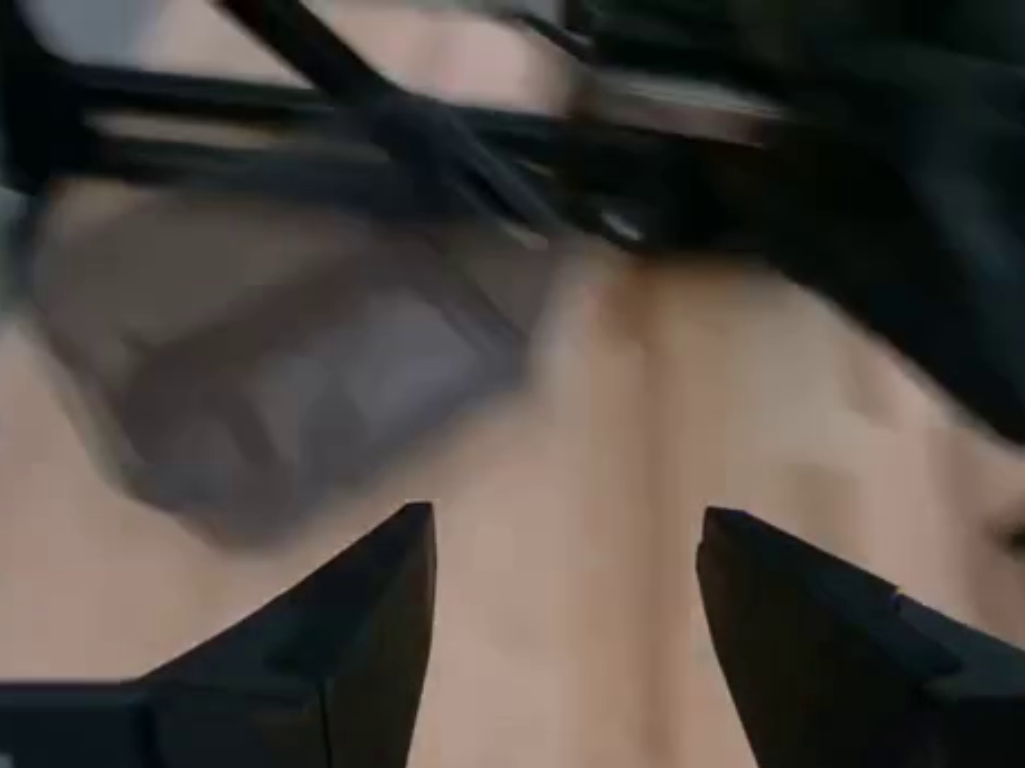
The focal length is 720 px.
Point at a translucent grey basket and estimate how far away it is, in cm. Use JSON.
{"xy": [277, 330], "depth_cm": 35.5}
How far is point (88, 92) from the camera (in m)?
0.394
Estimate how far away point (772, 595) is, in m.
0.082
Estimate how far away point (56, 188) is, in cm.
38.6
